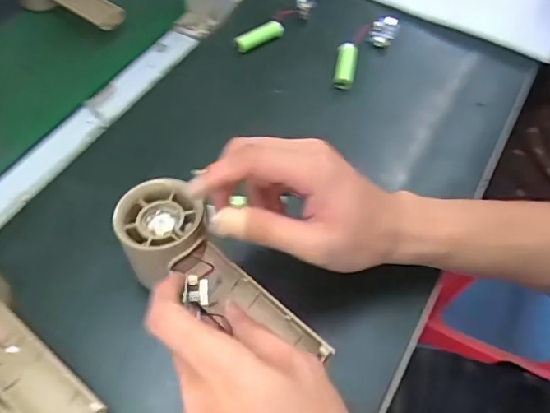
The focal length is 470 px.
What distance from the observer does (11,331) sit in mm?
288

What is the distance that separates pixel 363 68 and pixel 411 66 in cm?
4.9

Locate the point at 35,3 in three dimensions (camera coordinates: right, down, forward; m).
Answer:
(-0.271, -0.229, 0.493)

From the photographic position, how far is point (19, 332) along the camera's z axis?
0.945ft

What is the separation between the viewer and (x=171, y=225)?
0.303 m

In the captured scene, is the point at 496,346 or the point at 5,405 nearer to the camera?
the point at 5,405

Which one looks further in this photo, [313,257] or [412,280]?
[412,280]

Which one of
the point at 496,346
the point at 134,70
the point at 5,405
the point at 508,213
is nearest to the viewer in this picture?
the point at 5,405

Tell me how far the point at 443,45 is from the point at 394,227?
0.899ft

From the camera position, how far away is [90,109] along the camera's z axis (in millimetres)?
426

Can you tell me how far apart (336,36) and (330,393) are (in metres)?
0.380

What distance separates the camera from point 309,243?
0.270 m

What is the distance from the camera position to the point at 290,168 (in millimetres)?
261

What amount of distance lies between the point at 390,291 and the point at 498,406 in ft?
0.676

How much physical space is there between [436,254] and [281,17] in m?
0.306

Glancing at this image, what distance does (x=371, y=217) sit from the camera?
0.917ft

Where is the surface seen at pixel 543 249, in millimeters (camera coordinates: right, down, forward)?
(179, 28, 338)

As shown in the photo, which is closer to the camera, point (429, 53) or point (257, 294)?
point (257, 294)

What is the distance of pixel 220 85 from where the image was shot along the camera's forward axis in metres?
0.453

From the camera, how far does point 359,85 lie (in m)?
0.491

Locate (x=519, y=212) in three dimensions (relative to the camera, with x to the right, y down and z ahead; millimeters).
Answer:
(172, 3, 352)

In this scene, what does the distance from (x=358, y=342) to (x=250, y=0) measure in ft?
1.253

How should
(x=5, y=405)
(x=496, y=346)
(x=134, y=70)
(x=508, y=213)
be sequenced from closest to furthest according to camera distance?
(x=5, y=405) < (x=508, y=213) < (x=134, y=70) < (x=496, y=346)
